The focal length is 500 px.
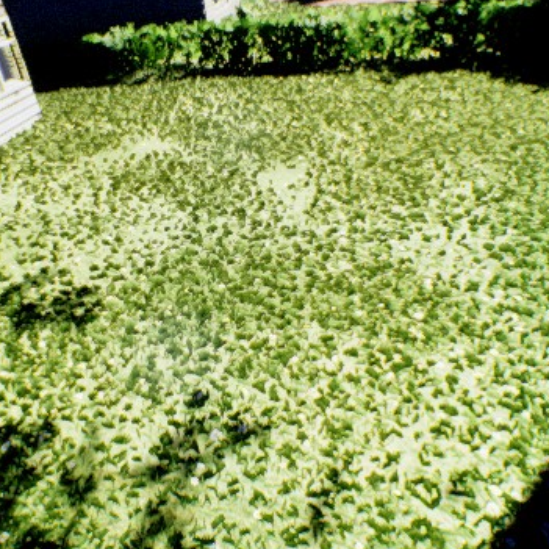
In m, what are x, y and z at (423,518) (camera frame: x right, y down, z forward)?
(1.00, 1.68, 3.83)

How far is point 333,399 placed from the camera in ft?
15.4

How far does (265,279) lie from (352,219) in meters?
1.92

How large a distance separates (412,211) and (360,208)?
28.3 inches

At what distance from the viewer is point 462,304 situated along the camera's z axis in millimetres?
5836

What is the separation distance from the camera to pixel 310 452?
4.23 metres

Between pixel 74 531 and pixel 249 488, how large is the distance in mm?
1292

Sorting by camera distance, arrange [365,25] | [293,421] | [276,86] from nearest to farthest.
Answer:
[293,421]
[276,86]
[365,25]

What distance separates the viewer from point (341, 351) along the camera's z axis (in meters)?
5.20

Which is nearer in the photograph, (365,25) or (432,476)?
(432,476)

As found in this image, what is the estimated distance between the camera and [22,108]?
1119cm

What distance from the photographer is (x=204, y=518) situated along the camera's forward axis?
3682mm

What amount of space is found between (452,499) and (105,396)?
293cm

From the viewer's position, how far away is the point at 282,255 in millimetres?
6549

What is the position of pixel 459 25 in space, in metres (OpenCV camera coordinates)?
(5.05, -6.96, 14.16)

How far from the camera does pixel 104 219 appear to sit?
748 cm

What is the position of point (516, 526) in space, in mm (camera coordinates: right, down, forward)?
(1603, 1681, 3813)

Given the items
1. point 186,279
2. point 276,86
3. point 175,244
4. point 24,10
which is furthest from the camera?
point 24,10

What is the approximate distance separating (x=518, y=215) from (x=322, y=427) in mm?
4797

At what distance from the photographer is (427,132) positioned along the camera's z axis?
33.2 ft

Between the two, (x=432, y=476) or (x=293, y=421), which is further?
(x=293, y=421)

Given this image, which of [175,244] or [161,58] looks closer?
[175,244]

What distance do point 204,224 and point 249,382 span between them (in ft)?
10.2
